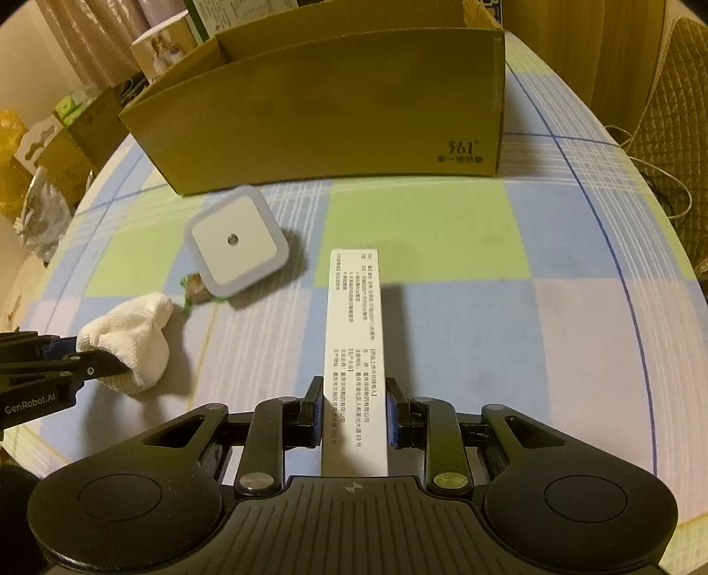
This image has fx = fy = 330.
Which is the closer of the two, the long white printed carton at <356, 327> or the spot at <293, 233>?

long white printed carton at <356, 327>

whats closer to the camera the spot at <112, 117> or the spot at <606, 200>

spot at <606, 200>

Work out how far the spot at <286, 92> is from the camera's viewpoint. Answer in cm. Just the number.

20.1

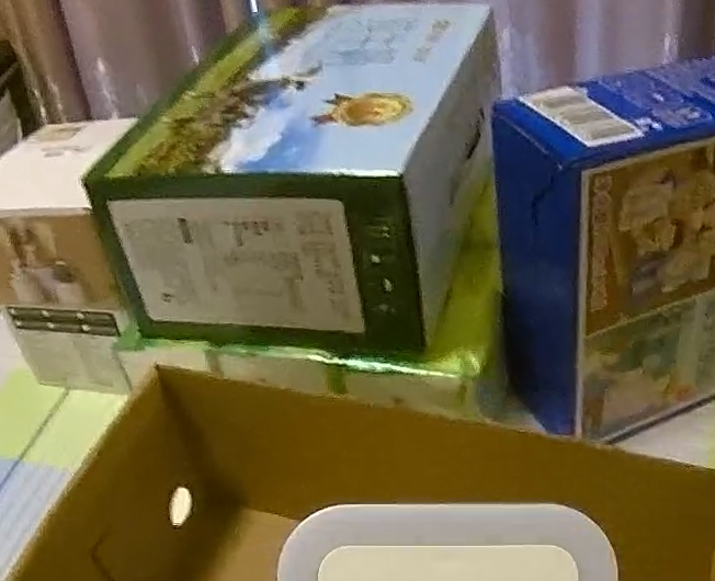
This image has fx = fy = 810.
Which is the closer of the two, the spot at <307, 434> or the spot at <374, 15>?

spot at <307, 434>

whats closer to the camera the spot at <318, 31> or the spot at <277, 284>

spot at <277, 284>

Work out how far the spot at <57, 483> is from the camera's viewpoint. Answer in cm. Just the number.

58.2

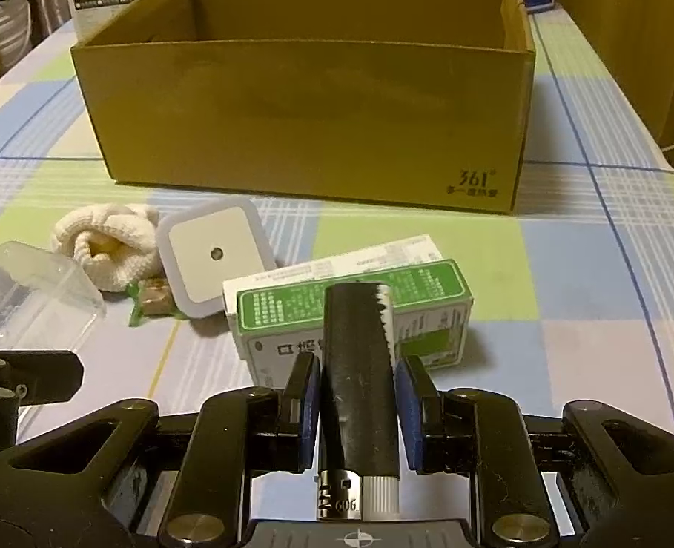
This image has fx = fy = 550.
Which is the closer of the two, the spot at <183, 221> or the green-and-white carton at <282, 311>?

green-and-white carton at <282, 311>

whats closer to the camera the spot at <90, 486> or the spot at <318, 167>

spot at <90, 486>

Work out how far the spot at <405, 399> is from the camera's viewpoint. Answer in cm. Just the number.

11.6

